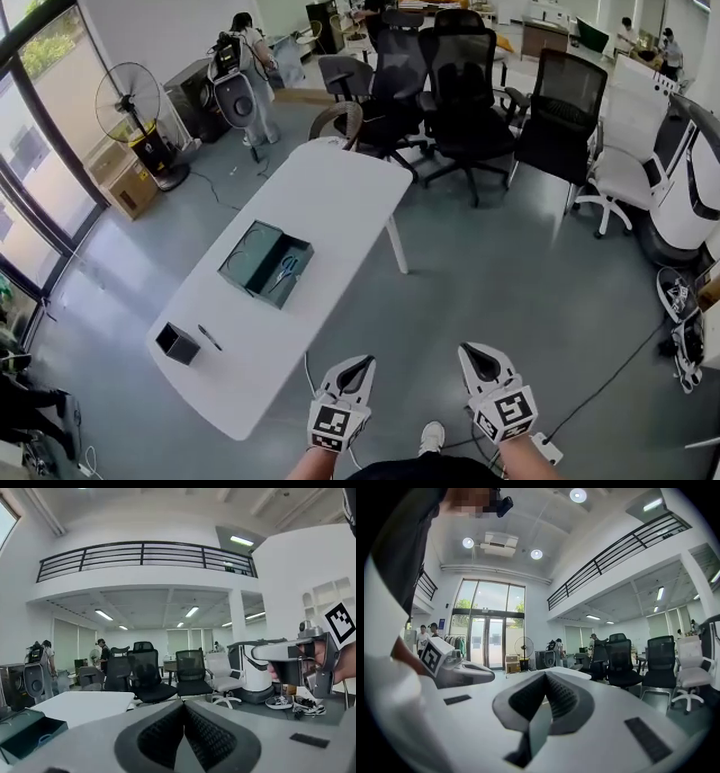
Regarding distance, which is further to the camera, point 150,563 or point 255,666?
point 150,563

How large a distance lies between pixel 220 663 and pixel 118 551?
363.9 centimetres

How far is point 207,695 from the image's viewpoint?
2.07 meters

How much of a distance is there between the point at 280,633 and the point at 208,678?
214.2 cm

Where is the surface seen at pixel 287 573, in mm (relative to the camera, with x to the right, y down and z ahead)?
(2463, -1352, 2060)

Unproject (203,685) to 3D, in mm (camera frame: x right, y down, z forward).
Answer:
(389, 859, 1721)

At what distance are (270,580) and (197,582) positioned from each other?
1.97m

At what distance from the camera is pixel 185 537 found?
3.14 m

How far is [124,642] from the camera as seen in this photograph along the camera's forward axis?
22.156 feet

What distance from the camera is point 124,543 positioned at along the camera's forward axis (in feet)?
8.88

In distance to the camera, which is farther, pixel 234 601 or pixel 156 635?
pixel 156 635

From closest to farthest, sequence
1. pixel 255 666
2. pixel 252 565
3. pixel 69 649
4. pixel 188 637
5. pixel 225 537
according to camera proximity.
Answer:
pixel 255 666 < pixel 252 565 < pixel 69 649 < pixel 225 537 < pixel 188 637

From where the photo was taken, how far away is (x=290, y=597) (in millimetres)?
2060

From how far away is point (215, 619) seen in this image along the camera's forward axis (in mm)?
6275

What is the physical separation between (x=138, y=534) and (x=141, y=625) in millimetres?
4710

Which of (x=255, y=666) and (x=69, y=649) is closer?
(x=255, y=666)

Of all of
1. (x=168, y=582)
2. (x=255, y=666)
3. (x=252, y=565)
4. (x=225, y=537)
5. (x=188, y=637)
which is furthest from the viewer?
(x=188, y=637)

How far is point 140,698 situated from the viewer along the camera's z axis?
134.5 cm

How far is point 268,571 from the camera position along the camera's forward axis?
261.4 centimetres

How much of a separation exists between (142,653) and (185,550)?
283.5cm

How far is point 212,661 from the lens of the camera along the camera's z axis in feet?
7.25

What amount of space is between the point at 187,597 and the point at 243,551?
4277mm

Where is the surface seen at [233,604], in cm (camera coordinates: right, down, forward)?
(139.3, -68.4, 290.9)
